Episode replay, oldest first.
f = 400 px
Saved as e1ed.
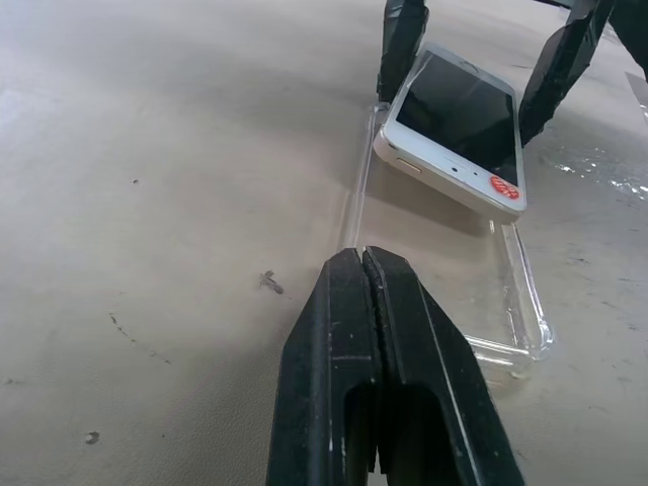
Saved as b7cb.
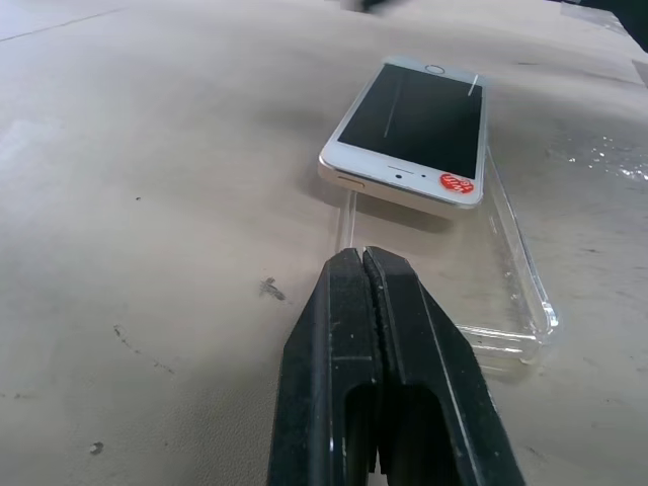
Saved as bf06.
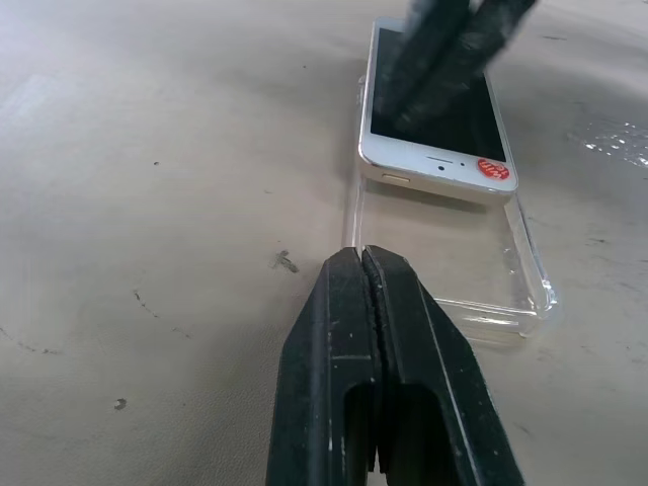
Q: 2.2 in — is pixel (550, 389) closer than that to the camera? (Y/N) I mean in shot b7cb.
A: N.
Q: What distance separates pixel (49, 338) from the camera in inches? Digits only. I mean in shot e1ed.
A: 3.3
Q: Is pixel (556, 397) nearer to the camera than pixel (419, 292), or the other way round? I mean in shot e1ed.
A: pixel (419, 292)
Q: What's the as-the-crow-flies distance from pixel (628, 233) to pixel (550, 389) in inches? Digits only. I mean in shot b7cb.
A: 3.5
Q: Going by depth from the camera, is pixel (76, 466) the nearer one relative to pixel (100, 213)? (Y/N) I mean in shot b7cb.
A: Y.
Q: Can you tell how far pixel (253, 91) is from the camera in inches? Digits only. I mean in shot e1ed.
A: 6.5
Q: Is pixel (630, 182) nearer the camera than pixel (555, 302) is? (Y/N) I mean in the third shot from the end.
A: N.
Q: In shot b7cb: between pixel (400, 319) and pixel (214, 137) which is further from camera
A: pixel (214, 137)
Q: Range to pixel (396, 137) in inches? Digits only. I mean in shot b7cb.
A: 6.0
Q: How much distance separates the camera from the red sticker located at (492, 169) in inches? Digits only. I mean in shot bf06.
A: 5.2
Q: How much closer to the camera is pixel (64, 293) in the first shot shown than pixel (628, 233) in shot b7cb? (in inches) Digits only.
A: 2.2
